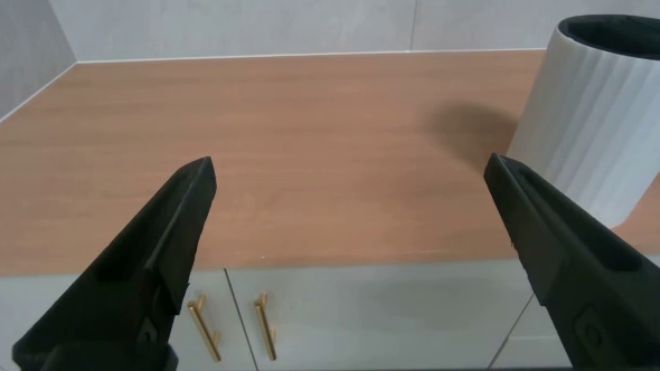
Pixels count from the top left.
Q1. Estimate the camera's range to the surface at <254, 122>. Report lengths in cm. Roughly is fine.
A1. 62 cm

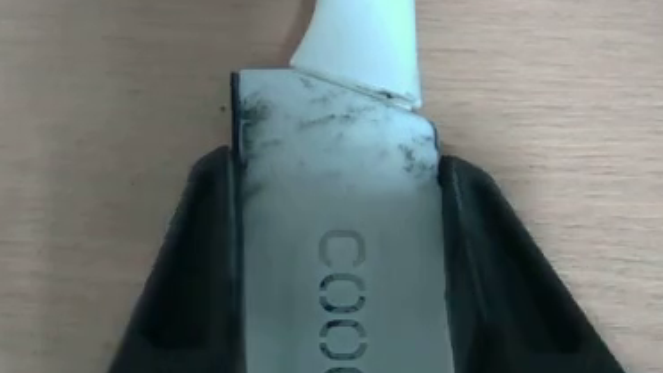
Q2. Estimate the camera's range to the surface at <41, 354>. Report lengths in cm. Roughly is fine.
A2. 13 cm

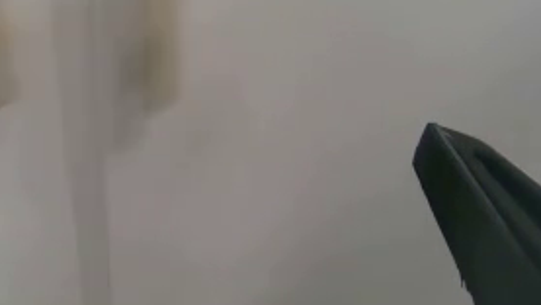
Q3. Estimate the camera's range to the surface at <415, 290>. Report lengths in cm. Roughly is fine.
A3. 44 cm

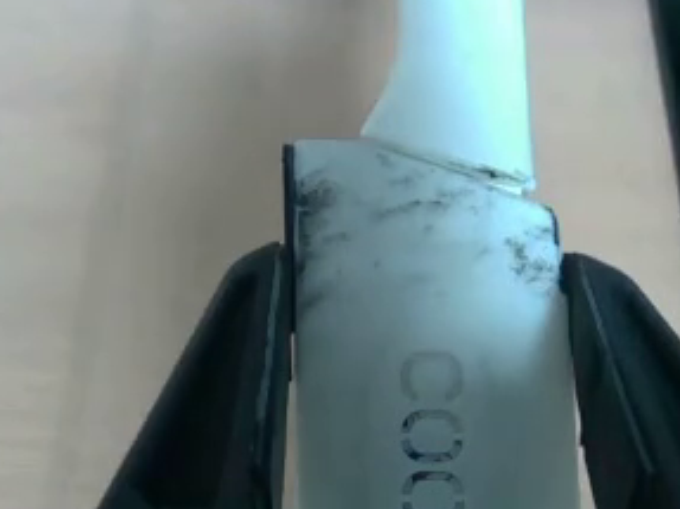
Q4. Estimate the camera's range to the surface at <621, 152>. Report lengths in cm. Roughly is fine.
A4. 29 cm

